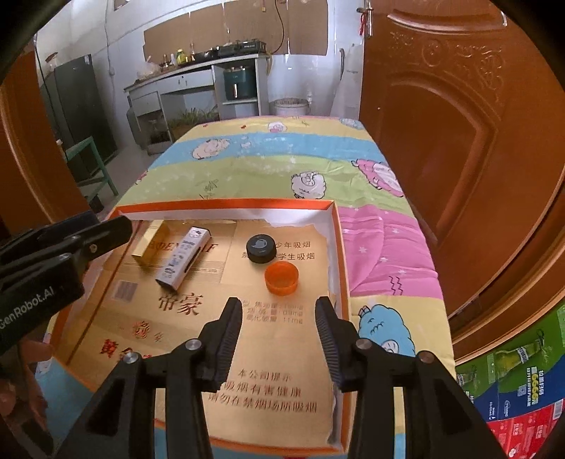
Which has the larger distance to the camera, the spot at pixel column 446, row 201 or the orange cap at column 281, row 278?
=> the spot at pixel column 446, row 201
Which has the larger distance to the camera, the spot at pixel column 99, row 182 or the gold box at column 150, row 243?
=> the spot at pixel column 99, row 182
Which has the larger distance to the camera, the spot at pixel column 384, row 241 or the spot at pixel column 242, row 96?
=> the spot at pixel column 242, row 96
